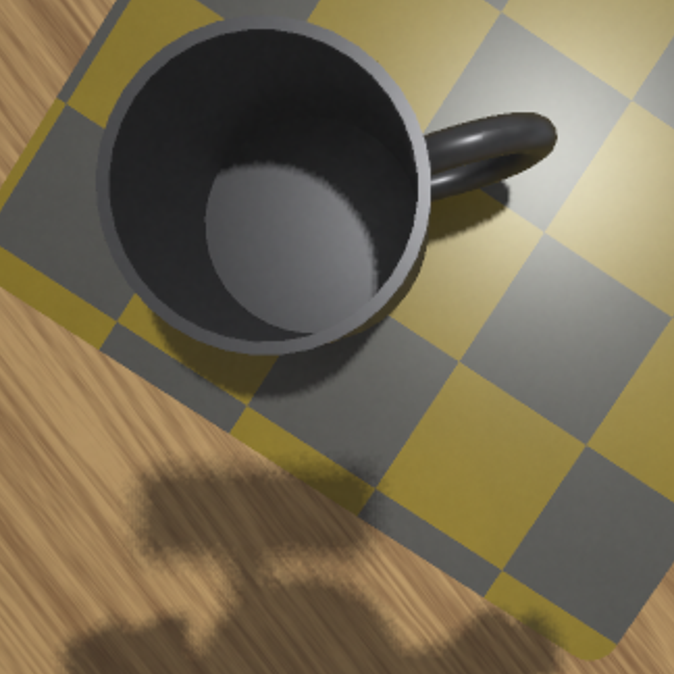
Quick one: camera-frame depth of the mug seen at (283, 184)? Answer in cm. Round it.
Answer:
The depth is 29 cm.
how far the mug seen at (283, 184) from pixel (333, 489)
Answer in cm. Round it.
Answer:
It's about 10 cm.
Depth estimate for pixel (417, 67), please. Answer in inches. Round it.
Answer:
Roughly 11 in.
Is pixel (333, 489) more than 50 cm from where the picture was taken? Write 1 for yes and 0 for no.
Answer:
0
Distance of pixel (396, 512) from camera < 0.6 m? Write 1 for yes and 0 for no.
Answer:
1
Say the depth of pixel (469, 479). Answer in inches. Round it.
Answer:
Looks like 11 in.
